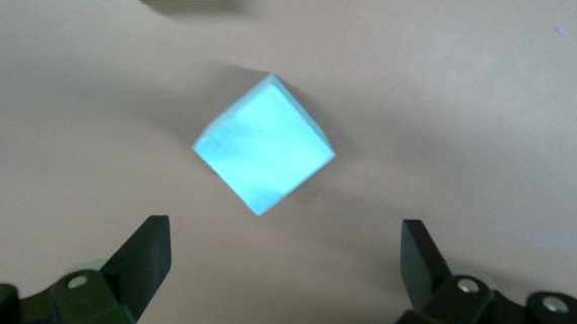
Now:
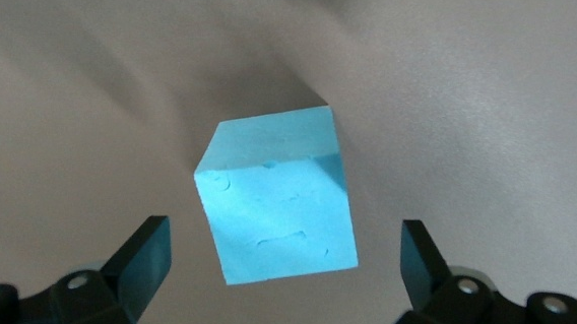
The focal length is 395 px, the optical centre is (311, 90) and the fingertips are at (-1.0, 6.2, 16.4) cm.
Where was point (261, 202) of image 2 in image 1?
[246, 143]
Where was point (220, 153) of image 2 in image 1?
[206, 129]
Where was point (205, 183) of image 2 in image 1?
[204, 150]
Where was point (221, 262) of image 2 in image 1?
[245, 201]
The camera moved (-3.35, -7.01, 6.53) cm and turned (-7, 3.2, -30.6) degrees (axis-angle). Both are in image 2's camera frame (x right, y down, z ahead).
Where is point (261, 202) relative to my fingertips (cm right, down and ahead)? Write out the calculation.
In image 1: (246, 143)
Lens distortion: small
With the camera's turn undone = (246, 143) rotated by (7, -3.2, 30.6) degrees = (219, 51)
Disparity in y = 51 − 202 = -151 px
Pixels from centre = 51 − 90 = -39 px
Depth = (focal length × move down − pixels from centre × move ahead) / disparity = (395 × (-7.01) − (-39) × 6.53) / (-151) = (-2768.95 − (-254.67)) / (-151) = -2514.28 / (-151) = 16.7 cm
Right of the camera = (x − centre x) × depth / focal length = (261 − 311) × 16.7 / 395 = -2.1 cm
Down from the camera = (y − centre y) × depth / focal length = (202 − 90) × 16.7 / 395 = 4.7 cm
Offset = (right, down, depth) − fingertips = (-2.1, 4.7, 16.7) − (-1.0, 6.2, 16.4) = (-1.1, -1.5, 0.3) cm
Would the fingertips close on that exact spot? maybe
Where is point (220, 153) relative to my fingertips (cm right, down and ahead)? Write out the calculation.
In image 1: (206, 129)
Lens distortion: small
With the camera's turn undone = (206, 129) rotated by (7, -3.2, 30.6) degrees = (190, 17)
Disparity in y = 17 − 153 = -136 px
Pixels from centre = 17 − 90 = -73 px
Depth = (focal length × move down − pixels from centre × move ahead) / disparity = (395 × (-7.01) − (-73) × 6.53) / (-136) = (-2768.95 − (-476.69)) / (-136) = -2292.26 / (-136) = 16.9 cm
Right of the camera = (x − centre x) × depth / focal length = (220 − 311) × 16.9 / 395 = -3.9 cm
Down from the camera = (y − centre y) × depth / focal length = (153 − 90) × 16.9 / 395 = 2.7 cm
Offset = (right, down, depth) − fingertips = (-3.9, 2.7, 16.9) − (-1.0, 6.2, 16.4) = (-2.9, -3.5, 0.5) cm
Would the fingertips close on that exact spot? no
